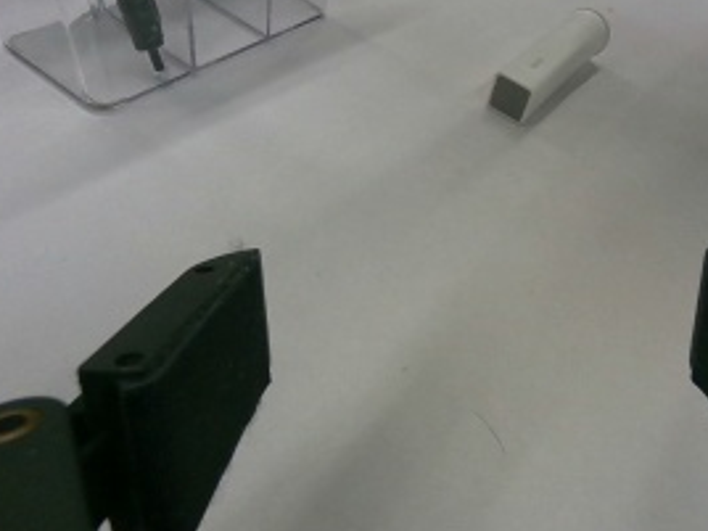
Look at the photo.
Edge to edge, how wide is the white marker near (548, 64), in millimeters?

Approximately 24 mm.

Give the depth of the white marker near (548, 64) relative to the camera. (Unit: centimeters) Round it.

Maybe 26 cm.

